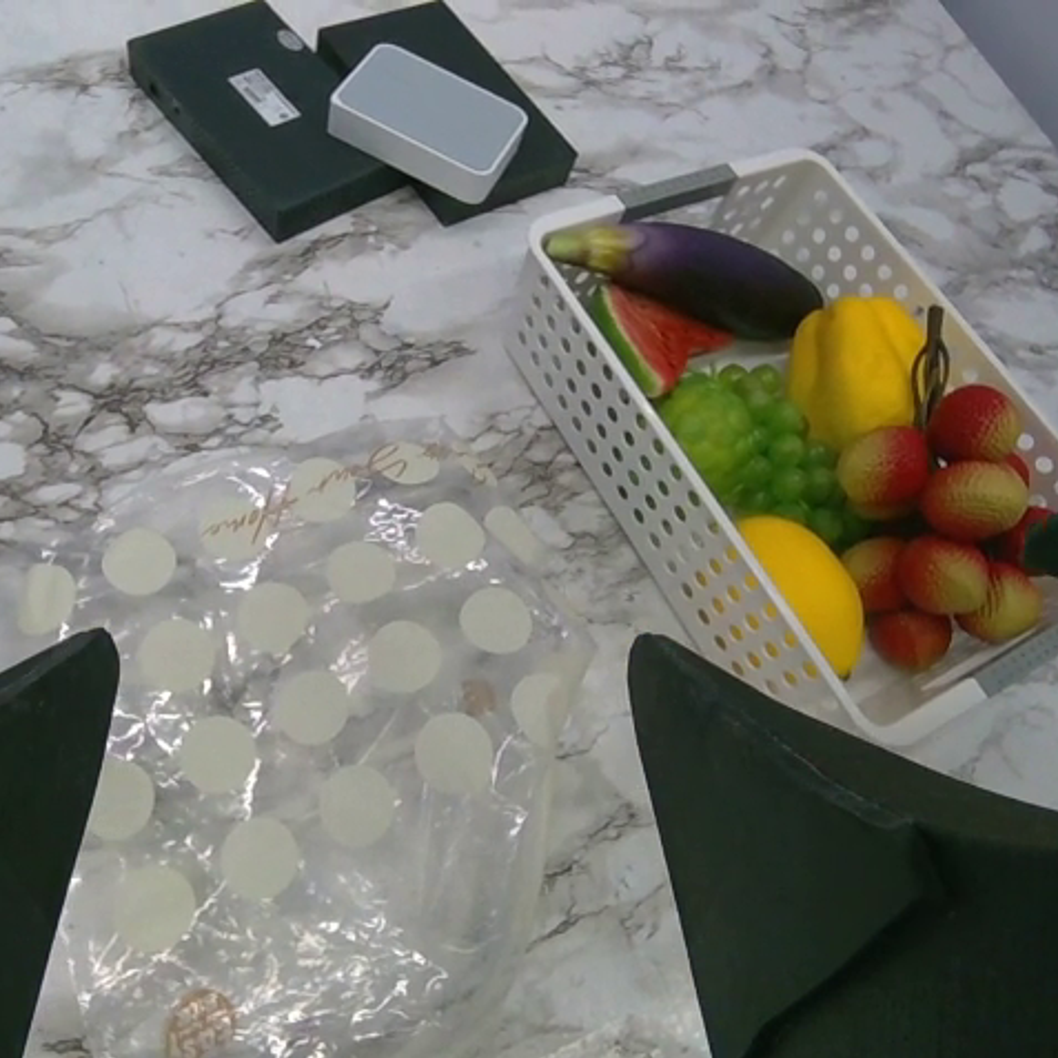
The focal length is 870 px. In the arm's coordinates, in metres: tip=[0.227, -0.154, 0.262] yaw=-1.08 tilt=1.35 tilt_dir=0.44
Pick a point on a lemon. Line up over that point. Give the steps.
Lemon: pixel (799, 564)
Going straight down, the gripper lands at: (292, 831)
Gap right in the image ~ 0.222 m
Gap up in the image ~ 0.119 m
Image right, in the arm's axes = (cos(yaw), sin(yaw)) = (cos(-1.08), sin(-1.08)) = (0.471, -0.882)
Image up, in the arm's axes = (-sin(yaw), cos(yaw)) = (0.882, 0.471)
Move = gap right * image right + gap up * image up = 0.222 * (0.471, -0.882) + 0.119 * (0.882, 0.471) = (0.210, -0.140) m
Target = tip + move = (0.227, -0.154) + (0.210, -0.140) = (0.437, -0.294) m
Distance to move = sqrt(0.210**2 + (-0.140)**2) = 0.252 m
Lined up before moving (within 0.02 m)? 0.252 >= 0.02, so no
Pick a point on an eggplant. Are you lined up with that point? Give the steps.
Eggplant: pixel (706, 276)
Going straight down, the gripper lands at: (292, 831)
Gap right in the image ~ 0.200 m
Gap up in the image ~ 0.283 m
Image right, in the arm's axes = (cos(yaw), sin(yaw)) = (cos(-1.08), sin(-1.08)) = (0.471, -0.882)
Image up, in the arm's axes = (-sin(yaw), cos(yaw)) = (0.882, 0.471)
Move = gap right * image right + gap up * image up = 0.200 * (0.471, -0.882) + 0.283 * (0.882, 0.471) = (0.344, -0.043) m
Target = tip + move = (0.227, -0.154) + (0.344, -0.043) = (0.571, -0.197) m
Distance to move = sqrt(0.344**2 + (-0.043)**2) = 0.347 m
Lined up (within 0.02 m)? 0.347 >= 0.02, so no
